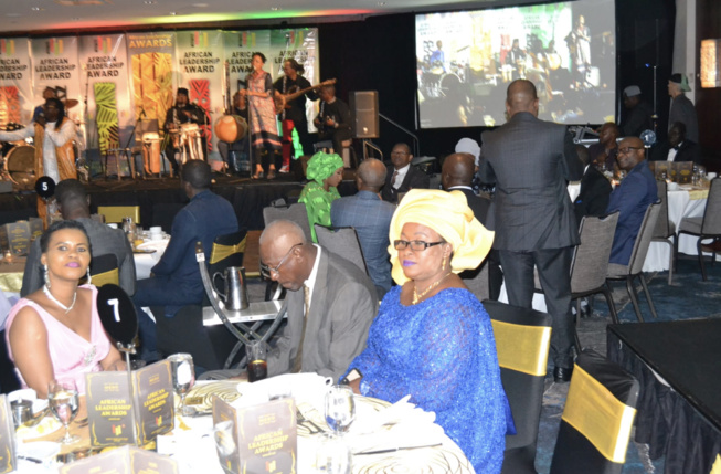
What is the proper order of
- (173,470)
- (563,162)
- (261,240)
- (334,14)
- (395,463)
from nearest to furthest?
1. (173,470)
2. (395,463)
3. (261,240)
4. (563,162)
5. (334,14)

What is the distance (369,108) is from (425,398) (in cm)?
1055

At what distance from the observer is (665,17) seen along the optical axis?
1287 centimetres

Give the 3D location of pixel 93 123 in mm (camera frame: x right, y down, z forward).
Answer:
(-5125, -2181, 14953)

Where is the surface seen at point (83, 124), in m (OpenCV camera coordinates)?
(-5.30, -2.15, 14.90)

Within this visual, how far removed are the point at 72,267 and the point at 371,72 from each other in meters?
12.6

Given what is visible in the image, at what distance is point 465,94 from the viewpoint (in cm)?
1424

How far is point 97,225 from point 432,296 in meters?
2.77

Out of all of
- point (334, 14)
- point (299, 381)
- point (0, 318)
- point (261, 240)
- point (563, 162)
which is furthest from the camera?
point (334, 14)

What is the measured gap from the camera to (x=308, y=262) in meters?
3.02

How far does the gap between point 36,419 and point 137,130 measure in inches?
510

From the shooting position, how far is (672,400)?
308 centimetres

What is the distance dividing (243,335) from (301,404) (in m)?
2.22

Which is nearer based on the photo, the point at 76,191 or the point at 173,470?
the point at 173,470

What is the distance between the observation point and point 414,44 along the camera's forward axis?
14.5 meters

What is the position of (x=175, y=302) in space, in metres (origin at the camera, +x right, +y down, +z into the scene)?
(-1.15, 0.40, 4.82)

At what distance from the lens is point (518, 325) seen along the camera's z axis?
9.27 feet

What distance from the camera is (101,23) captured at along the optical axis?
578 inches

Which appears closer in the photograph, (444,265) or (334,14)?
(444,265)

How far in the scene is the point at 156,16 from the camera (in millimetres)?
13930

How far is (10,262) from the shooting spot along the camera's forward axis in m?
5.04

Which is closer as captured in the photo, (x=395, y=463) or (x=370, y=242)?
(x=395, y=463)

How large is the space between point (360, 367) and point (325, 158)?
357cm
